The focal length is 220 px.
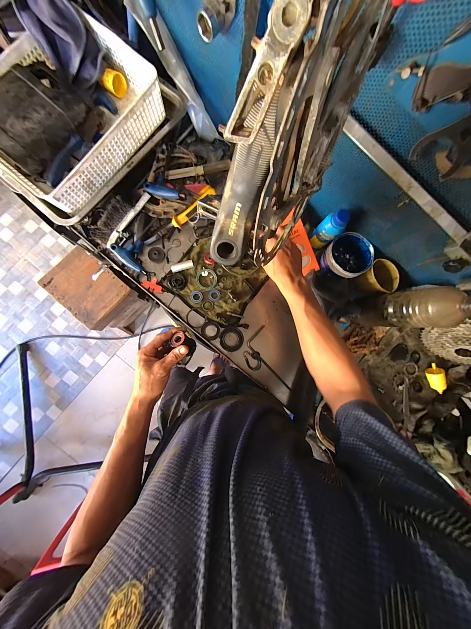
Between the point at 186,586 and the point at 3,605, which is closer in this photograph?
the point at 186,586

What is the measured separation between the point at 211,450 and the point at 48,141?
2.066 feet

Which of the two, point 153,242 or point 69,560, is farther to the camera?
point 153,242

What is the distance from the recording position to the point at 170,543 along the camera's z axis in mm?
187

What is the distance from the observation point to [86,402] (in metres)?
1.301

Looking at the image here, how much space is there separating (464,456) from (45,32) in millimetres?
1271

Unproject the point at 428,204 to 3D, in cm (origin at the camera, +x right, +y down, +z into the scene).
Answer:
(30.7, -17.6, 34.8)

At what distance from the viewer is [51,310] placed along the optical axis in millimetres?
1298

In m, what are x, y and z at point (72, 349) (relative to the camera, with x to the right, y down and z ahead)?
(-0.968, 0.209, 1.290)

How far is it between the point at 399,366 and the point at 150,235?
751 mm

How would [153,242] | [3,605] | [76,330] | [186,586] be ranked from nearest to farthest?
1. [186,586]
2. [3,605]
3. [153,242]
4. [76,330]

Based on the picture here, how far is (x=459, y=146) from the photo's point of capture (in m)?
0.271

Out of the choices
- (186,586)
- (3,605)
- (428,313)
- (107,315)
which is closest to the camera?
(186,586)

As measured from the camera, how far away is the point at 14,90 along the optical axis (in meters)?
0.401

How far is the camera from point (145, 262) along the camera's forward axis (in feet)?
1.818

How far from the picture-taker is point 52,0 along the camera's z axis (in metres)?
0.393

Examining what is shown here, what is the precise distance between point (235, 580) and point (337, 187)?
58.5 cm

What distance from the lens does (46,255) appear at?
4.317 feet

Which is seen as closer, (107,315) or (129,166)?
(129,166)

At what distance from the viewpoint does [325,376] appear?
0.401 m

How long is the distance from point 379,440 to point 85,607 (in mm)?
315

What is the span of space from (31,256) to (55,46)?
124.3 cm

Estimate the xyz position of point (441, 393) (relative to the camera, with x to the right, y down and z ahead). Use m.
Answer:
(0.554, 0.213, 0.586)
